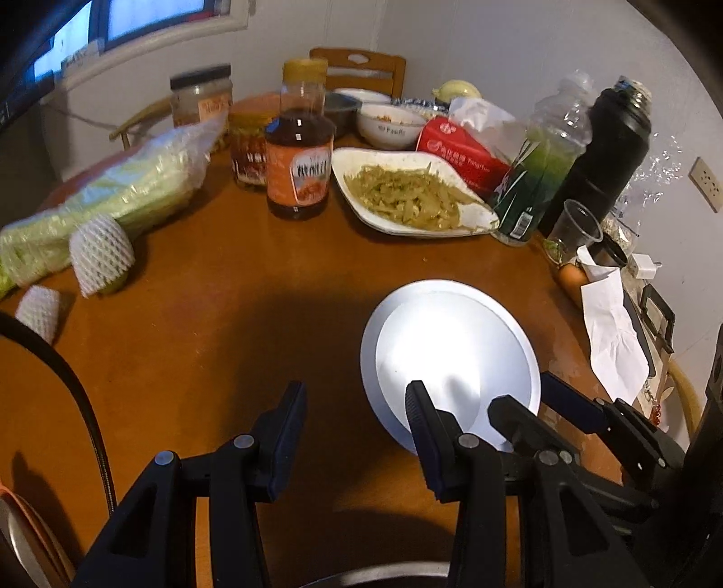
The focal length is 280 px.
Pixel <467, 137> appears at a camera distance of 29.4cm.
Between pixel <433, 371> and pixel <394, 221>, the one that comes first in depth is pixel <433, 371>.
Taking pixel <495, 344> as the reference, pixel <418, 201> is farther away by 11.1cm.
Pixel <404, 81> sits 85.4cm from the camera.
A string stretched from pixel <433, 371> to pixel <495, 344> would measure 4.3cm.
The z-distance from the camera to pixel <139, 287> is 18.5cm.
